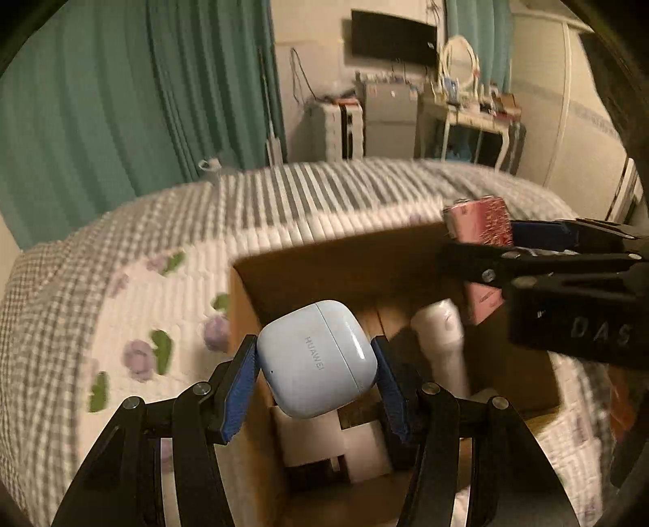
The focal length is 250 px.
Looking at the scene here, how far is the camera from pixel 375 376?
3.85 inches

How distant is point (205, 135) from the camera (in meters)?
1.65

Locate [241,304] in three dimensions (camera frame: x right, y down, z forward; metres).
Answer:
(-0.051, 0.019, 0.169)

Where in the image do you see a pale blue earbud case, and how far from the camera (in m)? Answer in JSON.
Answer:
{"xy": [316, 359], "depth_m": 0.097}

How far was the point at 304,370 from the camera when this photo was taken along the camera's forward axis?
0.312ft

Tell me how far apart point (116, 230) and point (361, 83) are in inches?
65.34

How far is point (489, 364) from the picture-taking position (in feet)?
0.62

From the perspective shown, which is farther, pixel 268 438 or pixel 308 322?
pixel 268 438

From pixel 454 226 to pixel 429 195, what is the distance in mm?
306

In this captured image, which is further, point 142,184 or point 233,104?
point 233,104

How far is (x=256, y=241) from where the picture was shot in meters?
0.32

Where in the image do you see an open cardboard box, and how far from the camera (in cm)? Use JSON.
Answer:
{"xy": [349, 260], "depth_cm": 20.0}

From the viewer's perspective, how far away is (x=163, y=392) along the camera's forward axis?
19.6cm

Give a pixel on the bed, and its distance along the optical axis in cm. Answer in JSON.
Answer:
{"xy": [122, 284], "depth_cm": 26.2}

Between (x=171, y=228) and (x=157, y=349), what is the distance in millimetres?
202

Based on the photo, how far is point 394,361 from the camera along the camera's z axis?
9.1 cm

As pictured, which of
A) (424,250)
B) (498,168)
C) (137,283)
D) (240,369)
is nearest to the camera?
(240,369)

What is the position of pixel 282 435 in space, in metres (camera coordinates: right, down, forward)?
(-0.023, 0.114, 0.153)

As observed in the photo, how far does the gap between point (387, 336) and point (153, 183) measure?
1688 mm

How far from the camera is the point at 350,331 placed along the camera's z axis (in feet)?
0.33
